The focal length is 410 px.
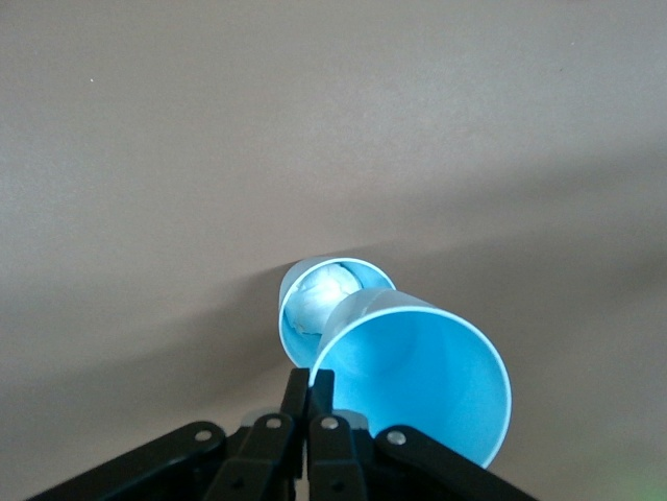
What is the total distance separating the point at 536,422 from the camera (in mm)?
386

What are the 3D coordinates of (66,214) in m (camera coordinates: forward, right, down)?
(0.269, -0.182, -0.027)

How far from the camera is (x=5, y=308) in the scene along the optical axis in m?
0.27

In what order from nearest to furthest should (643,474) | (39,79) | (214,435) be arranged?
(214,435)
(39,79)
(643,474)

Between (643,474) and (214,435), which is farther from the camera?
(643,474)

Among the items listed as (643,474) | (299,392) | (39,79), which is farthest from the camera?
(643,474)

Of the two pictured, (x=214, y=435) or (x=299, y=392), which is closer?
(x=214, y=435)

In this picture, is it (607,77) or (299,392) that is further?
(607,77)

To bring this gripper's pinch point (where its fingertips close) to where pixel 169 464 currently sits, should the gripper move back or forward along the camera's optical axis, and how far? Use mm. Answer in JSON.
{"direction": "back", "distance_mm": 64}

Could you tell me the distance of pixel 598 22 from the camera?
0.35m

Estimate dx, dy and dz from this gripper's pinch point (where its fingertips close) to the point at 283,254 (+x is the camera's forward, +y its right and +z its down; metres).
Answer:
(0.144, -0.030, -0.063)

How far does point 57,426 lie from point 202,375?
0.341 feet

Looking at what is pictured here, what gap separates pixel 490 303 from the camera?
357 mm

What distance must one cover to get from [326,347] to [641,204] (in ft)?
1.26

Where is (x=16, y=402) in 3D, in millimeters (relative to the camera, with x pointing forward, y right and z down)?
(277, -222, 102)

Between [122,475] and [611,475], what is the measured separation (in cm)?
50.2

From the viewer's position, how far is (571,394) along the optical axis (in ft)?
1.29

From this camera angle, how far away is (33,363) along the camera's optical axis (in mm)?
276

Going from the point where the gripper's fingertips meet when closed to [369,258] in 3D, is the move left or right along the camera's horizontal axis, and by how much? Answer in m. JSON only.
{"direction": "right", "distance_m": 0.036}

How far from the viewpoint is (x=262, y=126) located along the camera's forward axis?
29.2 centimetres

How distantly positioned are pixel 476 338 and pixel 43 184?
281 millimetres

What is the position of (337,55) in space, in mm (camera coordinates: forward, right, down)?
(298, 0, -147)

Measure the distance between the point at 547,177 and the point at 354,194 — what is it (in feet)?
0.58

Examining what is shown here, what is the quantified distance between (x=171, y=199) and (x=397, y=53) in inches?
7.93

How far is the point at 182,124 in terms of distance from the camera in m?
0.28

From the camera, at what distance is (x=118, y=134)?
0.27m

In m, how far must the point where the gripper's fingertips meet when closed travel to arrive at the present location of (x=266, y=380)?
0.17
